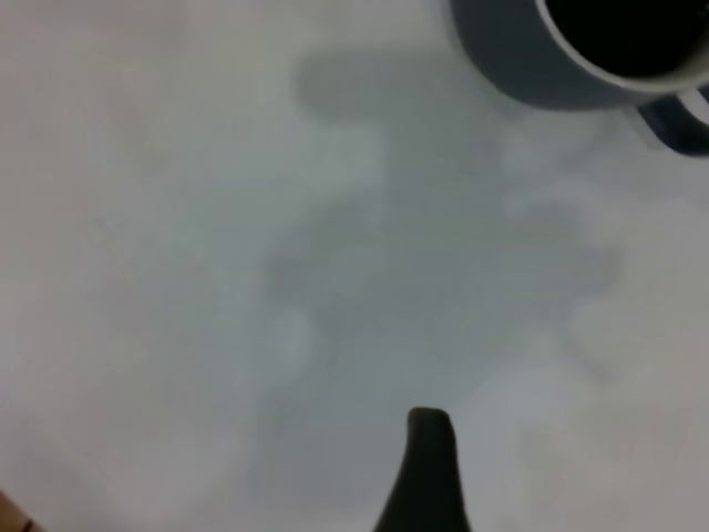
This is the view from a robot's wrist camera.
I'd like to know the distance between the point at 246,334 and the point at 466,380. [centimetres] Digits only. 10.7
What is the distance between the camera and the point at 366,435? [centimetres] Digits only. 32.4
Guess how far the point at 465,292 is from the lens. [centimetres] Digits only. 31.1
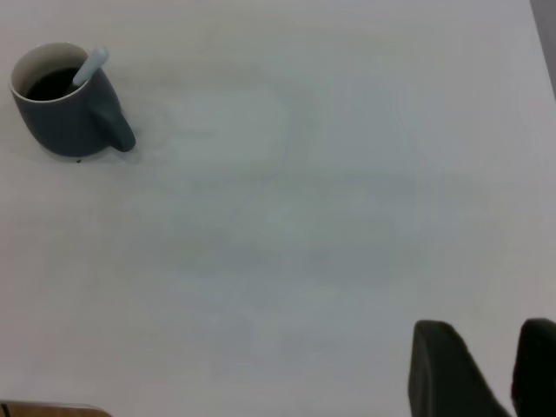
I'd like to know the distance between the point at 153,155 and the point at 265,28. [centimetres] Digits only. 23.0
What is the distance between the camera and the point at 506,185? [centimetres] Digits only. 56.2
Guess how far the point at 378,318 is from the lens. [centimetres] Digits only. 48.7
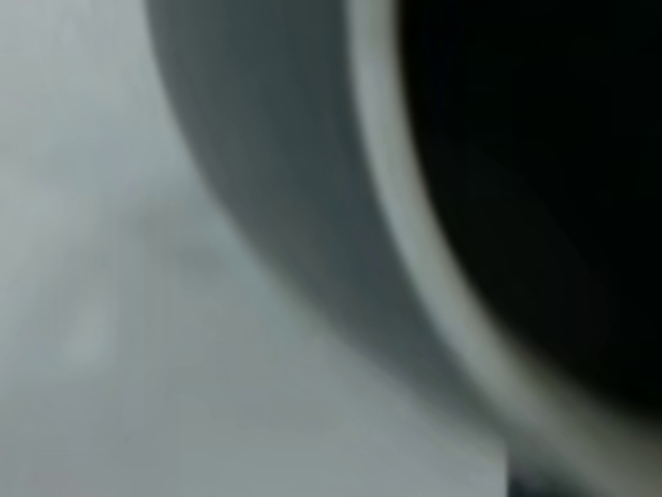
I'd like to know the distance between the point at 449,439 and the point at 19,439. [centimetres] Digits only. 6.1
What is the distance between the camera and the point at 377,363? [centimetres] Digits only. 19.3
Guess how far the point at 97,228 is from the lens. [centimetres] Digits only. 18.0
